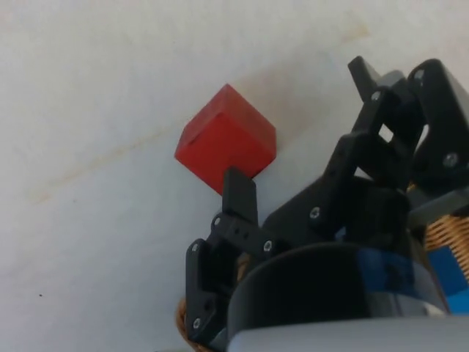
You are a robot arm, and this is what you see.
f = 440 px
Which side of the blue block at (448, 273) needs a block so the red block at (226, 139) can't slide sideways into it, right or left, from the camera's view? left
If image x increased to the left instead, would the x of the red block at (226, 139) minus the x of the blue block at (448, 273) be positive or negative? positive
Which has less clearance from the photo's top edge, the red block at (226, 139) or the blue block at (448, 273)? the red block
